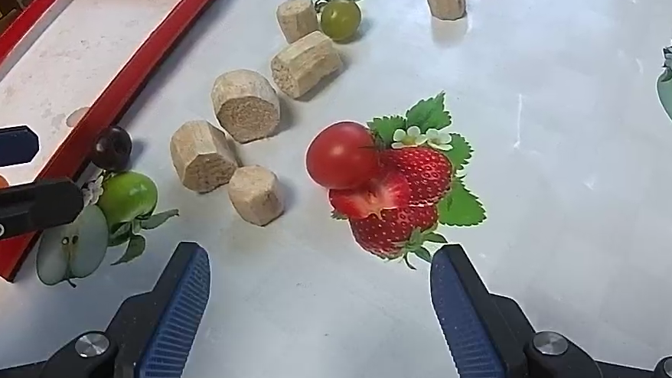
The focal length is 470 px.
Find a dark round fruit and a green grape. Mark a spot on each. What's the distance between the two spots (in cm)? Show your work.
Dark round fruit: pixel (111, 151), depth: about 26.6 cm
Green grape: pixel (340, 17), depth: about 29.2 cm
Offset across the image: about 16.3 cm
Depth offset = 29.2 - 26.6 = 2.6 cm
Total distance = sqrt(offset across the image^2 + depth offset^2) = sqrt(16.3^2 + 2.6^2) = 16.5 cm
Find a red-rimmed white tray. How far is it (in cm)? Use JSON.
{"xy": [85, 44], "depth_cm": 38.4}
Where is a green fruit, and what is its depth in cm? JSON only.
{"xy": [128, 197], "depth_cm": 26.0}
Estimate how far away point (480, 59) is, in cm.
26.1
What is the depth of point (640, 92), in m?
0.214
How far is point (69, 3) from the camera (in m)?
0.448
